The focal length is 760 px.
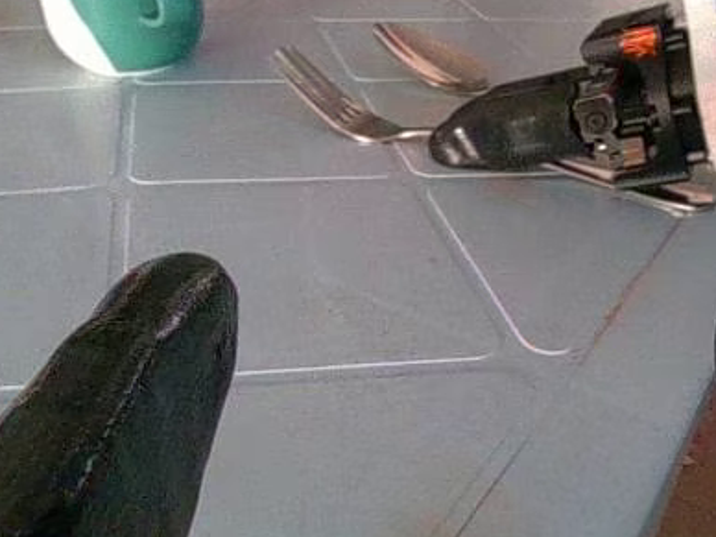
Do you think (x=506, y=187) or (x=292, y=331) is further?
(x=506, y=187)

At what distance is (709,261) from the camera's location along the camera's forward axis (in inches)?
9.25

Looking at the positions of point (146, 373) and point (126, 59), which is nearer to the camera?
point (146, 373)

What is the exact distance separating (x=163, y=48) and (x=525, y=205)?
0.201 meters

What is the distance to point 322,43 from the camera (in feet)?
1.364

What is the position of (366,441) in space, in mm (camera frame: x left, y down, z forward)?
(-2, 41, 177)

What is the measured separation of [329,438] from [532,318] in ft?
0.236

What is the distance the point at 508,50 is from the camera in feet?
1.346

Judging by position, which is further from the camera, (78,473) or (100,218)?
(100,218)

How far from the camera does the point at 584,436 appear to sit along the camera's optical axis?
177mm

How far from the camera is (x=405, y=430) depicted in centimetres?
17.9

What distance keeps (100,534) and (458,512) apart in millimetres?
109

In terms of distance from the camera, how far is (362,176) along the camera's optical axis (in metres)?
0.285

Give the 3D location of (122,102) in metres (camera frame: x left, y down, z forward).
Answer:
(0.105, -0.075, 0.347)

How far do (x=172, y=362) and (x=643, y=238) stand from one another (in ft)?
0.665

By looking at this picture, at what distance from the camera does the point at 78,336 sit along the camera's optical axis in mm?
79

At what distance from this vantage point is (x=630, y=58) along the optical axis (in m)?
0.234

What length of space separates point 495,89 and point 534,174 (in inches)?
1.41

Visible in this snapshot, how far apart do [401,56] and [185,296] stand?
0.954 ft

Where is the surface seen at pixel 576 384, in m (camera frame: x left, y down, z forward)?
(-0.057, 0.030, 0.191)

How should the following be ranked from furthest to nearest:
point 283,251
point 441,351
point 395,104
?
point 395,104 > point 283,251 > point 441,351

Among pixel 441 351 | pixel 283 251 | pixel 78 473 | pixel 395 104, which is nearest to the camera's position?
pixel 78 473

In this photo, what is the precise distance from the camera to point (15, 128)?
327mm
